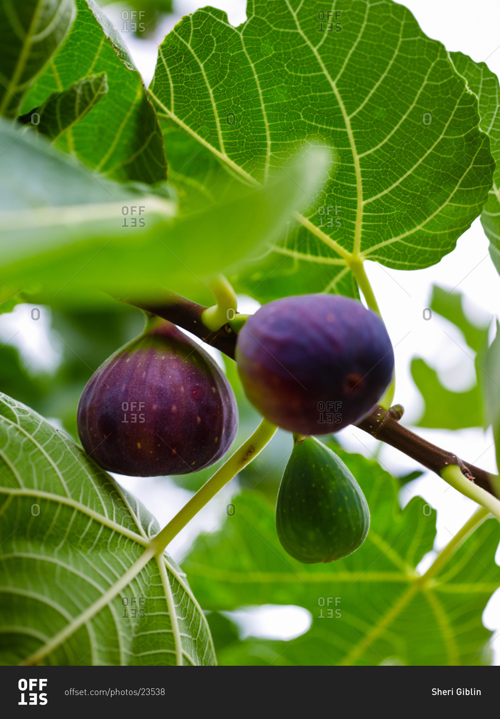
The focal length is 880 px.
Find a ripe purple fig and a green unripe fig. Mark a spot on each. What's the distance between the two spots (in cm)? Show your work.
Ripe purple fig: at (157, 407), depth ≈ 27.7 cm
Green unripe fig: at (320, 506), depth ≈ 29.8 cm
Offset across the image ≈ 6.3 cm
Depth offset = 29.8 - 27.7 = 2.1 cm
Distance = sqrt(offset across the image^2 + depth offset^2) = sqrt(6.3^2 + 2.1^2) = 6.6 cm
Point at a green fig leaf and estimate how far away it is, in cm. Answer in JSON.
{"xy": [68, 106], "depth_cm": 27.6}
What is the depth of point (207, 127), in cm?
31.5
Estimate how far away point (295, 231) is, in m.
0.34
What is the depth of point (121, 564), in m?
0.29
